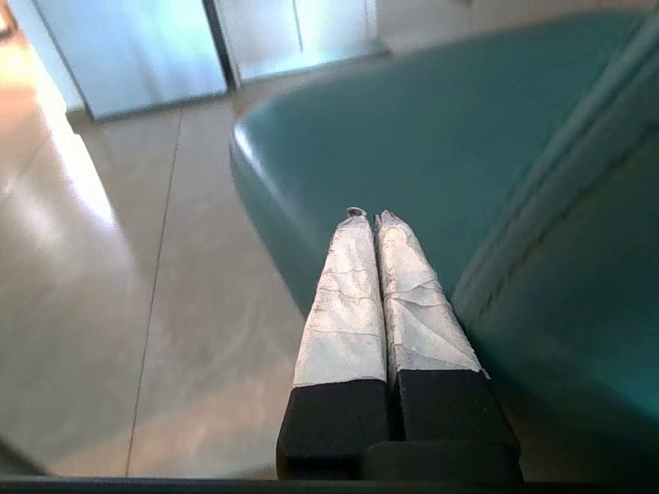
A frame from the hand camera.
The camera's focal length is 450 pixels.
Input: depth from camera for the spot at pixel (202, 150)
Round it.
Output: 168 centimetres.
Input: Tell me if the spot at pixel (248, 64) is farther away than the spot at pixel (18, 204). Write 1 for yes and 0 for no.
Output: 1
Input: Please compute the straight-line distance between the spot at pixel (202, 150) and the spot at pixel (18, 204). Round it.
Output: 65 centimetres.
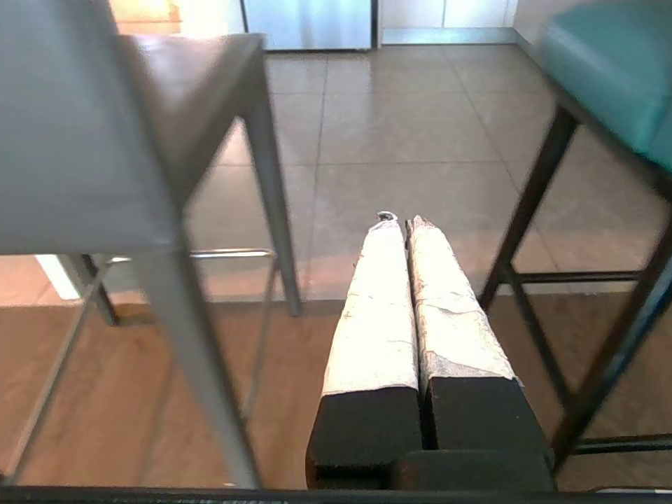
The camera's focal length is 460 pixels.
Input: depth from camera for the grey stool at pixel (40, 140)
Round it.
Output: 28 centimetres.
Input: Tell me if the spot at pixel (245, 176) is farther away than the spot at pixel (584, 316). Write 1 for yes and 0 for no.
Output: 1
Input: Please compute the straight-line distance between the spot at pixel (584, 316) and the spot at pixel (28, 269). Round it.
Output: 132 centimetres.
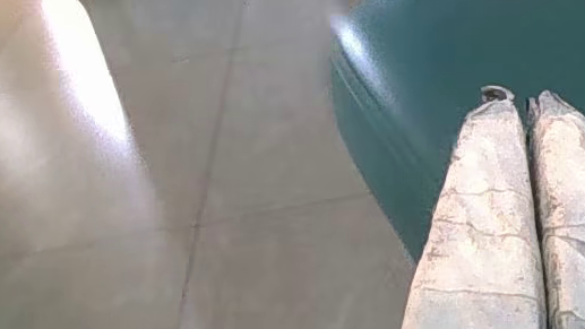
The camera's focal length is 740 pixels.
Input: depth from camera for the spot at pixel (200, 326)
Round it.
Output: 107 centimetres.
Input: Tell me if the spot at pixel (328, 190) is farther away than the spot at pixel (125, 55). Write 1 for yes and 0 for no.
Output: 0
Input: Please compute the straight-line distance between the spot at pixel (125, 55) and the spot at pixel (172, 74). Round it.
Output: 18 centimetres.
